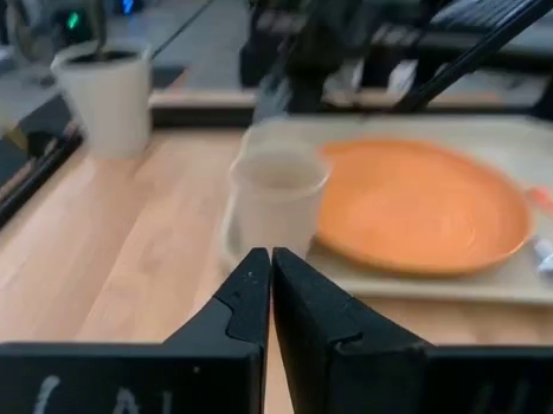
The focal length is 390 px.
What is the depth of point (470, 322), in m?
0.314
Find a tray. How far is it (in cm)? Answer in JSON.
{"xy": [520, 143], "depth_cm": 53.9}
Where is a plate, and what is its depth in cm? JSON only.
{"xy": [425, 212], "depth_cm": 42.5}
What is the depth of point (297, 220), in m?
0.312
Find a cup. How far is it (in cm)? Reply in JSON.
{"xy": [104, 81], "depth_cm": 49.6}
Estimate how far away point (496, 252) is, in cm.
34.7
